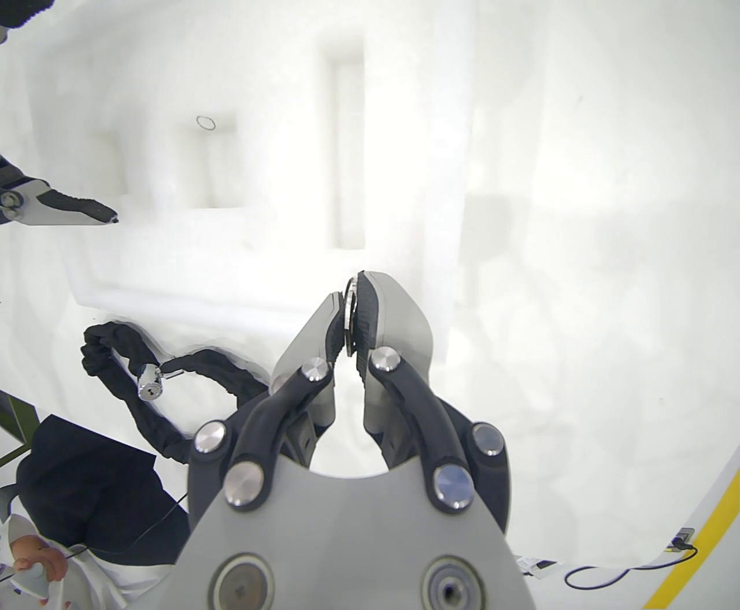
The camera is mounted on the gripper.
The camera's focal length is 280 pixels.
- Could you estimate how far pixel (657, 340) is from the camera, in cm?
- 15.9 cm
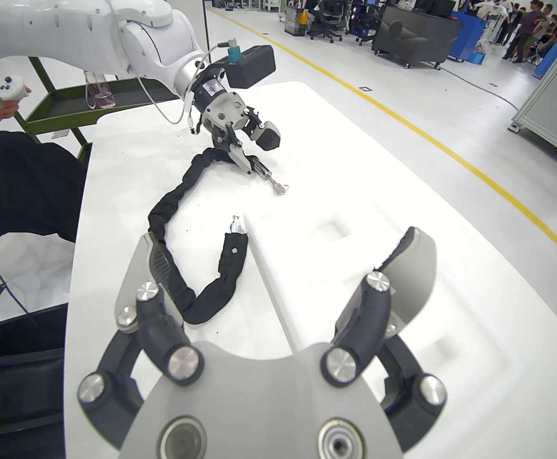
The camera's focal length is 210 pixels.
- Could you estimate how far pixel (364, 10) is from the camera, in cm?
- 372.2 cm
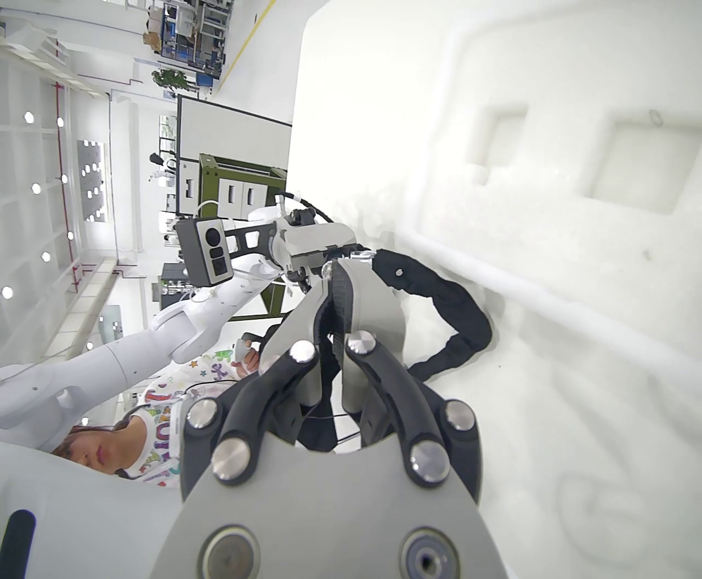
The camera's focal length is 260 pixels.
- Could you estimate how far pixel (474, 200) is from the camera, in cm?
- 20.5 cm
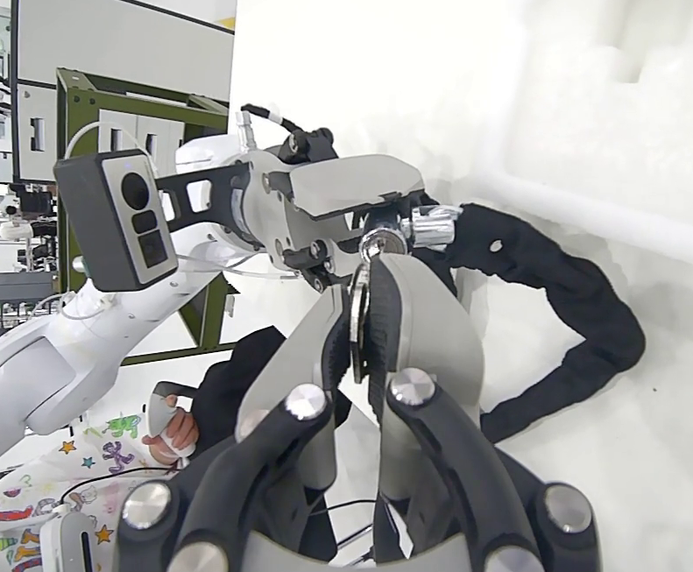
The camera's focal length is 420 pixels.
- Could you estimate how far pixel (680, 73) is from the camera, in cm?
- 16.2 cm
